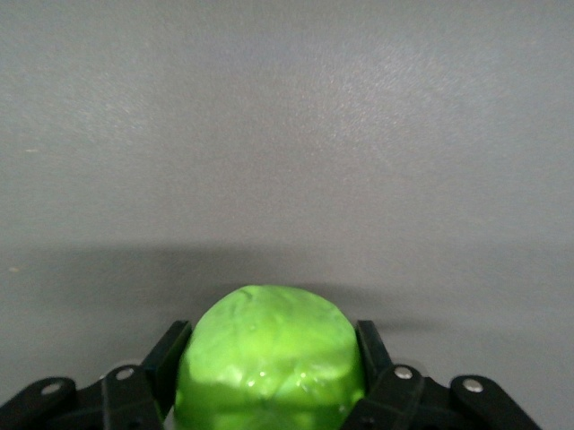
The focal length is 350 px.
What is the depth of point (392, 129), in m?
0.180
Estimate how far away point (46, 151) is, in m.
0.176
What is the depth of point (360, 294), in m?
0.185
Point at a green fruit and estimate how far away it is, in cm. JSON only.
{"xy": [270, 362], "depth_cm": 11.3}
